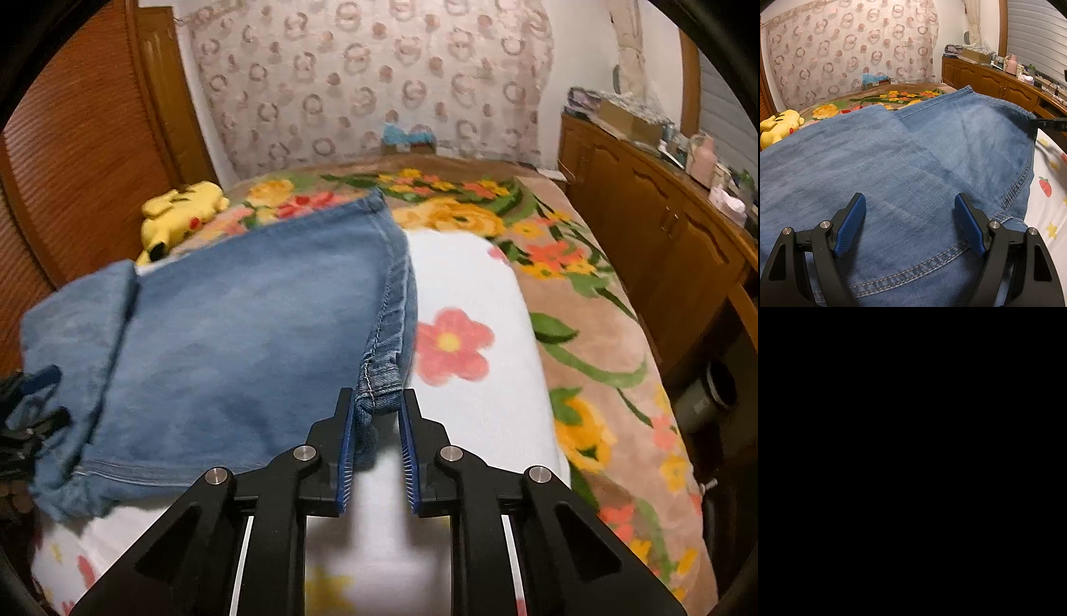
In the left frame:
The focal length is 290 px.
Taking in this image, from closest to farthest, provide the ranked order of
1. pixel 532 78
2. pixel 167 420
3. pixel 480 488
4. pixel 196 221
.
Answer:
pixel 480 488 < pixel 167 420 < pixel 196 221 < pixel 532 78

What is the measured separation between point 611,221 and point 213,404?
5.405ft

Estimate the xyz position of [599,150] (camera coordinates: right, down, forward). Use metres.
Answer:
(1.111, -0.876, 1.093)

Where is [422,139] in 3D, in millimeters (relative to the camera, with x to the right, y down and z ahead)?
(220, -1076, 1580)

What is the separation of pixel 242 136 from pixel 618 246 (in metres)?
2.278

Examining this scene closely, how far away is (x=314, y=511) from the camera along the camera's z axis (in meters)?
0.065

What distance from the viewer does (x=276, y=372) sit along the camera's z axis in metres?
0.184

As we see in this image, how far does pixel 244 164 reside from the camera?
1718 mm

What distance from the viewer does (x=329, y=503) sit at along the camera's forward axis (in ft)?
0.209

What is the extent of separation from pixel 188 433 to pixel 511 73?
6.572 feet

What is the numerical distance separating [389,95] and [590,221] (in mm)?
1336

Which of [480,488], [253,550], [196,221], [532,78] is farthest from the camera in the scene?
[532,78]

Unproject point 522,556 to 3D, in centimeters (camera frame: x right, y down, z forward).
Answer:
(3.3, 5.7, 5.0)

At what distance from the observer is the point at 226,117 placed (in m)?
1.463

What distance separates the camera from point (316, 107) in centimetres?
145.8

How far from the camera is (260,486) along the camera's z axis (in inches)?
2.51

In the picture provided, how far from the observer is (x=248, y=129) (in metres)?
1.535

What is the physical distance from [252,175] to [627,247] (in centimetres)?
226.0

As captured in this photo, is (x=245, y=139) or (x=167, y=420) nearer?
(x=167, y=420)

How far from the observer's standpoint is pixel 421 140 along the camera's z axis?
5.211 ft

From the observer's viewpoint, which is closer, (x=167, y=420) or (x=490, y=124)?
(x=167, y=420)

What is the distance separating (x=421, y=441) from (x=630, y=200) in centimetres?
150.1

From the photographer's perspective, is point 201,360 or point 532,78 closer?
point 201,360
